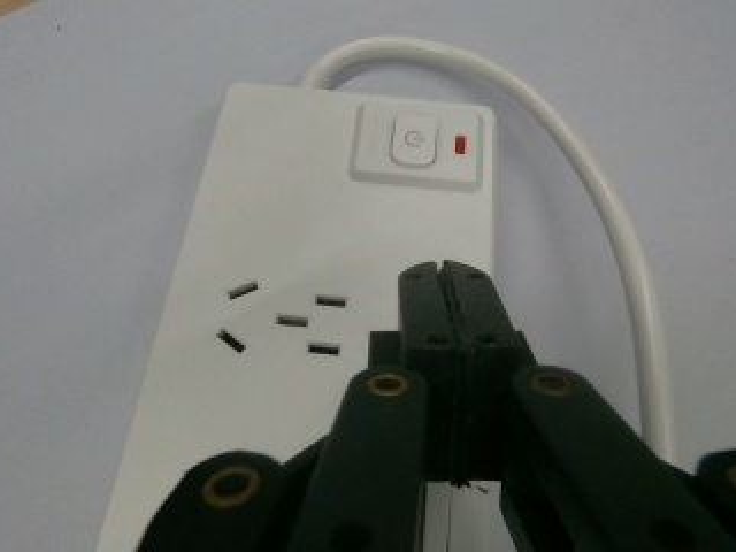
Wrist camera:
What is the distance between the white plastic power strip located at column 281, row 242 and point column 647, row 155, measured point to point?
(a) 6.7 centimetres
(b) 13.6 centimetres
(b)

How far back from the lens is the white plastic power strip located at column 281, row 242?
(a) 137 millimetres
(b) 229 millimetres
(a)

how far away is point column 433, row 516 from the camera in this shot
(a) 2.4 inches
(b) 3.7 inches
(b)

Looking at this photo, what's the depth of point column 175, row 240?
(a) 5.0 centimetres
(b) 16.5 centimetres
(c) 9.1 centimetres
(b)

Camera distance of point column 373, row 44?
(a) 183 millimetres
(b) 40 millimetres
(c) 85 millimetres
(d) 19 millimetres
(a)

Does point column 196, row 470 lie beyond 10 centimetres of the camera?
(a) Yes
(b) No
(b)

